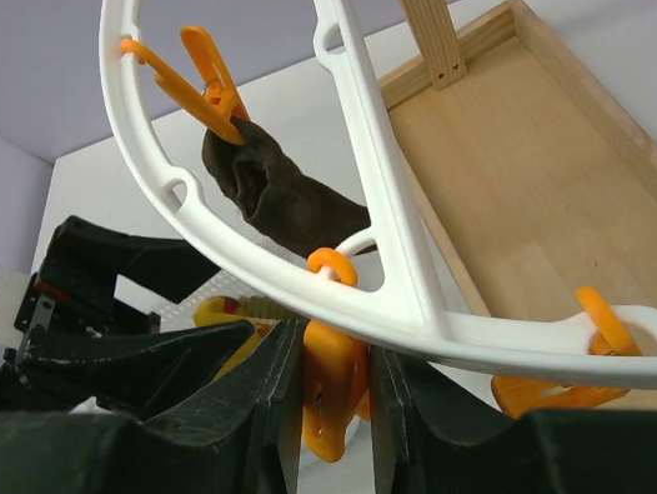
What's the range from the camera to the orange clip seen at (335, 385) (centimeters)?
12.1cm
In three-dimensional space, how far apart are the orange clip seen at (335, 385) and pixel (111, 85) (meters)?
0.111m
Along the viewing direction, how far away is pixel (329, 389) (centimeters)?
12.2cm
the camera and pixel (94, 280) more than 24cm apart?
Yes
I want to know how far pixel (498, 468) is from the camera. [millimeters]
41mm
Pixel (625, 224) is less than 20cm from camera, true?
No
